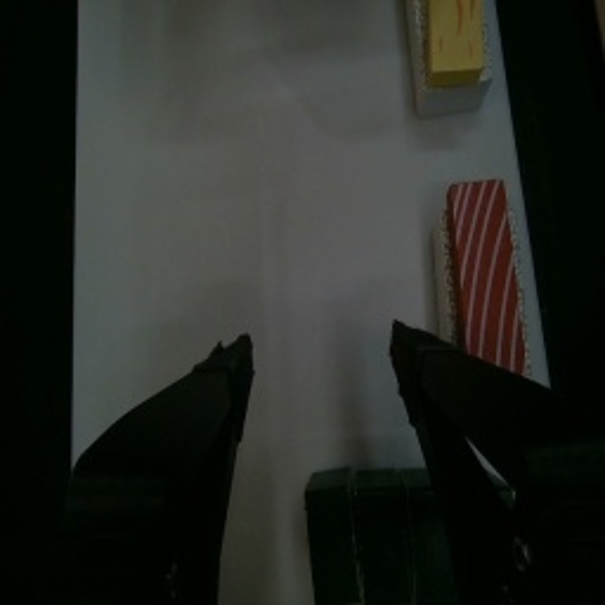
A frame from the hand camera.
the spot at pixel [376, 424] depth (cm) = 20.4
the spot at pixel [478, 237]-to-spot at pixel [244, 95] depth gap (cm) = 6.8
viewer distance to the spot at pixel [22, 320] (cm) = 24.1
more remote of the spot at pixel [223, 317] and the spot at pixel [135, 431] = spot at pixel [223, 317]
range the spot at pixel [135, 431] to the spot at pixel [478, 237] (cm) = 16.4
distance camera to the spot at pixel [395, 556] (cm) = 15.8
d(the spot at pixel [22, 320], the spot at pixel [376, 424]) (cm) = 23.1
